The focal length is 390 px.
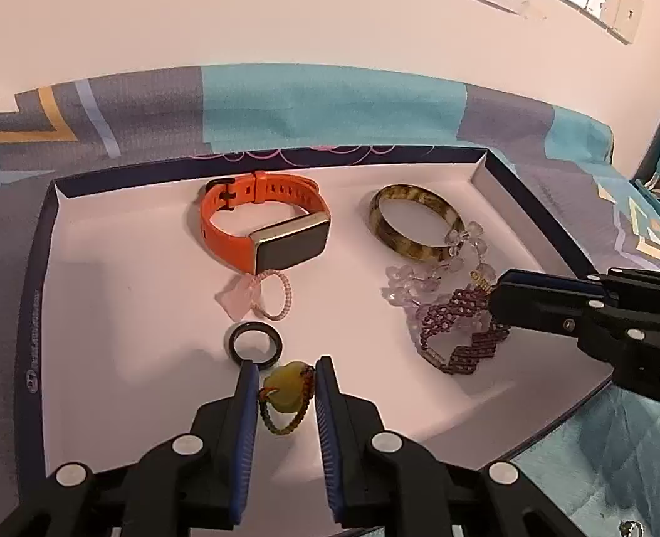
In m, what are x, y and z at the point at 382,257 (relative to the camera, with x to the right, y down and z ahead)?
(0.029, -0.006, 0.209)

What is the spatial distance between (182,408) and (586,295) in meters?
0.168

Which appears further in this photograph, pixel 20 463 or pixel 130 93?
pixel 130 93

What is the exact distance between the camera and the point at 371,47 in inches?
11.53

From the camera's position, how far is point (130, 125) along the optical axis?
24.1 centimetres

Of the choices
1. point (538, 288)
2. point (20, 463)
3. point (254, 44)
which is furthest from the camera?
point (254, 44)

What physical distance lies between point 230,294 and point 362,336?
6.2cm

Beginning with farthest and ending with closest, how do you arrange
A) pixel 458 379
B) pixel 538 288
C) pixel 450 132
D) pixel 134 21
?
pixel 450 132
pixel 134 21
pixel 458 379
pixel 538 288

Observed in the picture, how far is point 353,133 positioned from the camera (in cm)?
32.1

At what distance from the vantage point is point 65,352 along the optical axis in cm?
13.2

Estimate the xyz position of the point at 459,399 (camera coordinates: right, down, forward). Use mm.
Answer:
(60, 59, 162)

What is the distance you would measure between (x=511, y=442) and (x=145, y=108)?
304 mm

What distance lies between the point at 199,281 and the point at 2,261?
0.114m

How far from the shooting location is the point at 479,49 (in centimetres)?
32.8

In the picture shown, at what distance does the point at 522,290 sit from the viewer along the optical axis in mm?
149

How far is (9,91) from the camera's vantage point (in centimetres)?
18.7

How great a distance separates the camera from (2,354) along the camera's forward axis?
0.120m

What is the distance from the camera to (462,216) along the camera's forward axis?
0.254m

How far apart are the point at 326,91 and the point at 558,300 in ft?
0.775

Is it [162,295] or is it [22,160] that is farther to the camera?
[22,160]

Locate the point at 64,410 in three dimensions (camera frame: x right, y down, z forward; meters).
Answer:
(-0.101, 0.056, 0.116)

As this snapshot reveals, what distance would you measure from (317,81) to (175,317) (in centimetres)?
22.0

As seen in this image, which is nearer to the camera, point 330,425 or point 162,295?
point 330,425
